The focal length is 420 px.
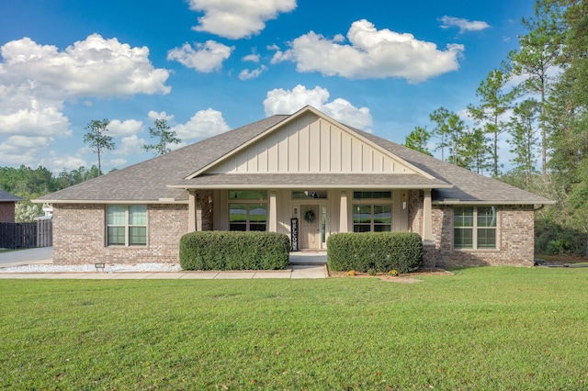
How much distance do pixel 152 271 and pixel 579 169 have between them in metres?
18.3

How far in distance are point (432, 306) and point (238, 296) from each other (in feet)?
12.7

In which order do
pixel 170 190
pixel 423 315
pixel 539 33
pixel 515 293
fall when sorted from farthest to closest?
pixel 539 33
pixel 170 190
pixel 515 293
pixel 423 315

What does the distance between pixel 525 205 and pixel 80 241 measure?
16.2 m

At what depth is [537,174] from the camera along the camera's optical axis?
26875 mm

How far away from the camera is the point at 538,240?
68.1 ft

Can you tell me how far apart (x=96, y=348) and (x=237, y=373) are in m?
2.10

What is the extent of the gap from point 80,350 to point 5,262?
542 inches

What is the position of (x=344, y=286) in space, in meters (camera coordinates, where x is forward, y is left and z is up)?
(10.13, -1.24, -2.23)

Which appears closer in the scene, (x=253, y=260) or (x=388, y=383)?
(x=388, y=383)

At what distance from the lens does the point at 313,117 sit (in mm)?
14875

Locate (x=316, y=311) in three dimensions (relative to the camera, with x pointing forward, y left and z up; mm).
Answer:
(7312, -396, -2044)

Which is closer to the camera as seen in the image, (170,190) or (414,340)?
(414,340)

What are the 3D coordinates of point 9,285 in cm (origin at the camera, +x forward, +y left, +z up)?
(1060, 725, -231)

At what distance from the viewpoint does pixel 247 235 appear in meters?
13.5

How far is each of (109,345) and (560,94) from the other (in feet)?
79.3

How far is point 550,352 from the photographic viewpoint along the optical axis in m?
5.39

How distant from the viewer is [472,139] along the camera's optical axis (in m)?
35.3

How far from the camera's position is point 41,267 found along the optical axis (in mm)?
14562

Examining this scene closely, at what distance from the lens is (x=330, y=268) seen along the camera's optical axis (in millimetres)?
13039

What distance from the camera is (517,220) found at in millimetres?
14844

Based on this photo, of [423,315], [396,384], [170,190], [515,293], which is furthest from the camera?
[170,190]
